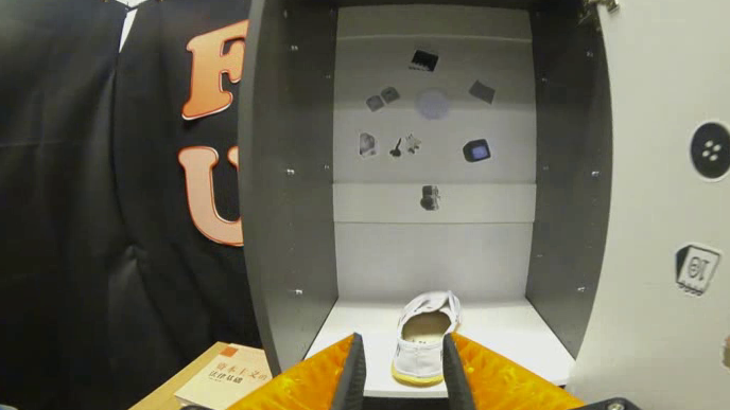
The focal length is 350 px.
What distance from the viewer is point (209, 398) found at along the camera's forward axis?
1.643 ft

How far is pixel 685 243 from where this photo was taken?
160mm

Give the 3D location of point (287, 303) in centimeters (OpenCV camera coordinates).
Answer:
(-9.0, 12.7, 37.3)

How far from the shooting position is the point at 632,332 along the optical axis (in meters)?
0.210

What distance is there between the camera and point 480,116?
0.550 meters

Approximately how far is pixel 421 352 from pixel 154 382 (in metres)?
0.946

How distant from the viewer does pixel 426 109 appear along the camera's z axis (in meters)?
0.563

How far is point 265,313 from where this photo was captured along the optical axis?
12.46 inches

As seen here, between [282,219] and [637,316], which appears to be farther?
[282,219]

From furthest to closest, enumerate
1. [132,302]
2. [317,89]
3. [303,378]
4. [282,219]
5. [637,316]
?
[132,302] → [317,89] → [282,219] → [637,316] → [303,378]

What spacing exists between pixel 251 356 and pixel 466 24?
0.889 metres

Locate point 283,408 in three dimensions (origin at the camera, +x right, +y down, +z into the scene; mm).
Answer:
(-28, 73, 90)

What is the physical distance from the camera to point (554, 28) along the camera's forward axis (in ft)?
1.304

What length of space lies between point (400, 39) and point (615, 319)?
58.4cm

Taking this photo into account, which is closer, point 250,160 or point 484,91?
point 250,160

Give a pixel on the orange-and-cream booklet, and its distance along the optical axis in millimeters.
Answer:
[226, 376], 584 millimeters

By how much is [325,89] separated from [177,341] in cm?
92.8

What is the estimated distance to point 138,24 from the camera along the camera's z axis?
0.834 m
